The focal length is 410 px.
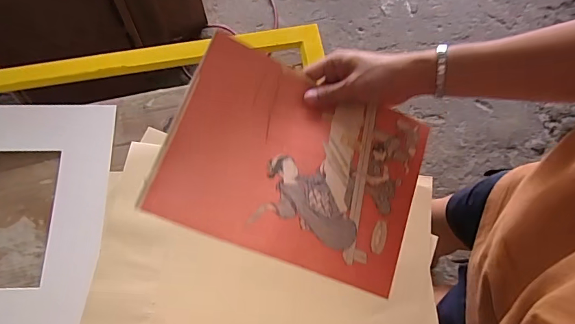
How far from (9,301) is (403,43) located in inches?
59.07

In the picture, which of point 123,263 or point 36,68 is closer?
point 123,263

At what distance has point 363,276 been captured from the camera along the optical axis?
1.419 feet

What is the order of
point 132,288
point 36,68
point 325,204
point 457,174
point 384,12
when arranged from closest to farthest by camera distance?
point 325,204 < point 132,288 < point 36,68 < point 457,174 < point 384,12

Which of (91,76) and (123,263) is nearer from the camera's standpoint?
(123,263)

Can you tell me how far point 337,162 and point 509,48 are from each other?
212 mm

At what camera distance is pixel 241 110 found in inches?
17.82

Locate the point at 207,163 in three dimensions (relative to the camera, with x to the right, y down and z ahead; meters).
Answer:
(-0.084, 0.002, 0.429)

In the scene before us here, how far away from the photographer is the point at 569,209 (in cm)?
37.8

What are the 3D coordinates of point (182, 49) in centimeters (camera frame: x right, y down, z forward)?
(-17.3, -18.5, 66.8)

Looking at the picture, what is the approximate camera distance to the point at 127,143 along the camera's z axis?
637 mm

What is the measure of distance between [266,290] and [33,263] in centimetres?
33.4

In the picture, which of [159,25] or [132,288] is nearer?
[132,288]

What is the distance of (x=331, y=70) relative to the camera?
476mm

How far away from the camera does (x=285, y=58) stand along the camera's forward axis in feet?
2.281

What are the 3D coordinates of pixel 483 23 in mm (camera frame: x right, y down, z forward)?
(794, -561, 1648)

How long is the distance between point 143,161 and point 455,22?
1.475 metres

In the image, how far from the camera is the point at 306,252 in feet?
1.371

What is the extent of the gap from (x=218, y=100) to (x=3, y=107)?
0.425 meters

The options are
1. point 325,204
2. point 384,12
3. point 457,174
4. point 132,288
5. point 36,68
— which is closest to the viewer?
point 325,204

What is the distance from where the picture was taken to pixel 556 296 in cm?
32.8

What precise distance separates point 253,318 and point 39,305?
29.3cm

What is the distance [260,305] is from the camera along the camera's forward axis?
1.906ft
